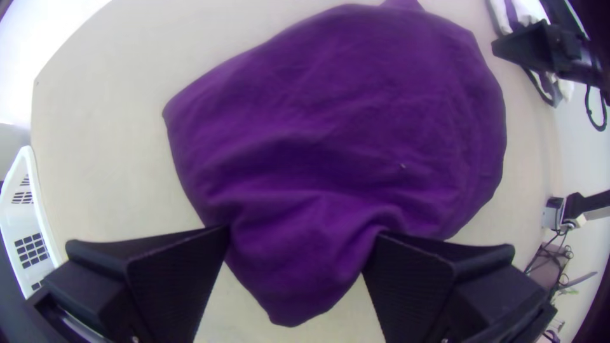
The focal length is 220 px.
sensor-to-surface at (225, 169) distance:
10.3 centimeters
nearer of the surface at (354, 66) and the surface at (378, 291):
The surface at (378, 291)
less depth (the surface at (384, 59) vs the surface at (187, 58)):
The surface at (384, 59)
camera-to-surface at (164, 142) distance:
17.8 centimeters
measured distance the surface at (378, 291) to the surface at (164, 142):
20.0 centimeters
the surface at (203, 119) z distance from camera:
11.4 centimeters
